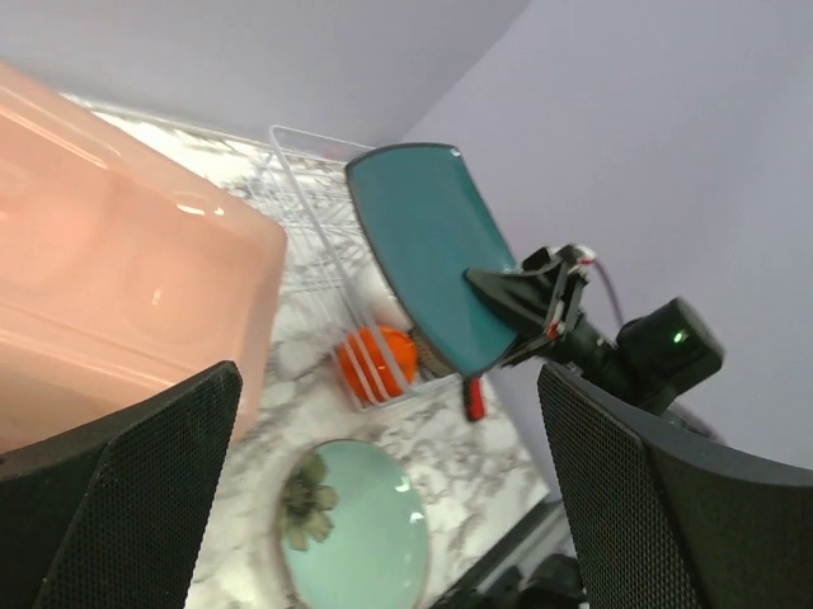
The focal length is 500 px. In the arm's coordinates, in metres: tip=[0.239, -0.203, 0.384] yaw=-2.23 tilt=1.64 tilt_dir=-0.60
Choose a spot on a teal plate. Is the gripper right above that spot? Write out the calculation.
Teal plate: at (353, 533)
Where the gripper would land: below the picture
Offset right in the picture ≈ 0.238 m
Offset up in the picture ≈ 0.116 m
Picture right, in the arm's axes = (cos(yaw), sin(yaw)) = (cos(-2.23), sin(-2.23)) = (-0.612, -0.790)
Picture up, in the arm's axes = (-sin(yaw), cos(yaw)) = (0.790, -0.612)
Move = offset right · picture right + offset up · picture up = 0.238 · (-0.612, -0.790) + 0.116 · (0.790, -0.612) = (-0.054, -0.259) m
New position = tip + move = (0.239, -0.203) + (-0.054, -0.259) = (0.185, -0.462) m
Length of the move = √((-0.054)² + (-0.259)²) = 0.265 m
Lined up (within 0.02 m)? 0.265 ≥ 0.02, so no
